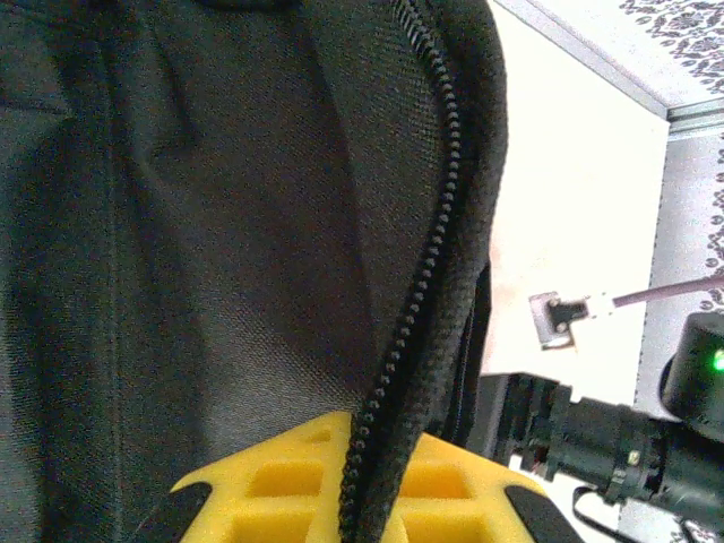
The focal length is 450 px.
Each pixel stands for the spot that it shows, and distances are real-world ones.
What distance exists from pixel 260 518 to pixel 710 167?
788 mm

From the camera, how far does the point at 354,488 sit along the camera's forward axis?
0.209 ft

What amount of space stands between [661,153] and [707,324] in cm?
45.8

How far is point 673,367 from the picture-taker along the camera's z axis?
0.823ft

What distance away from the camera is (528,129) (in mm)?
436

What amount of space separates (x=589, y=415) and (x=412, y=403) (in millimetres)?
265

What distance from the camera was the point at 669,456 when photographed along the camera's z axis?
0.256 metres

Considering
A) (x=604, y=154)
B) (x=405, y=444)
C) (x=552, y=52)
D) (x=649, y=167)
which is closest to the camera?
(x=405, y=444)

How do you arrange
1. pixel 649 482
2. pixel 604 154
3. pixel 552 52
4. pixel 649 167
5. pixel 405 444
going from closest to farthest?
pixel 405 444 → pixel 649 482 → pixel 552 52 → pixel 604 154 → pixel 649 167

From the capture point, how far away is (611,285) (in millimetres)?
548

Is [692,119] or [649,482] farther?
[692,119]

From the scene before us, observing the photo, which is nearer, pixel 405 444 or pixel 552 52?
pixel 405 444

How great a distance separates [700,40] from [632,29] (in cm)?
8.0

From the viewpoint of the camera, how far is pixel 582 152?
0.492 meters

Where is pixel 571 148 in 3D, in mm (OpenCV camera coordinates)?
(236, -137, 480)

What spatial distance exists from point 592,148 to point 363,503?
0.545 metres

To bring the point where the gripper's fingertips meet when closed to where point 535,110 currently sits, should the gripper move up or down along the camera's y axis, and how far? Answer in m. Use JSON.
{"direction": "up", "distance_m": 0.198}

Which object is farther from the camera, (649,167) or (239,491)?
(649,167)

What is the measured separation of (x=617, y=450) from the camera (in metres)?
0.266

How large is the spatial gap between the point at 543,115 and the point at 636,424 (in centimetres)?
30.9

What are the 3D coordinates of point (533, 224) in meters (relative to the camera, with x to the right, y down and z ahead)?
(0.182, -0.051, 0.450)

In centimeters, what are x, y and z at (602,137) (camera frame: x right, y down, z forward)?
(28.8, -16.0, 51.2)

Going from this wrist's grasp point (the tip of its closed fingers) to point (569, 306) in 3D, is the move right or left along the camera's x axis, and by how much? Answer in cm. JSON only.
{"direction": "right", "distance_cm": 14.8}

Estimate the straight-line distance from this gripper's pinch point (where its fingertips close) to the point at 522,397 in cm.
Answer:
22.2

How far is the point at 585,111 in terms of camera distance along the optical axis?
488 mm

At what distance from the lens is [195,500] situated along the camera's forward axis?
60 millimetres

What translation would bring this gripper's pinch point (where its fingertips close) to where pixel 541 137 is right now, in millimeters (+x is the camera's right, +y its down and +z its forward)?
(188, -174, 354)
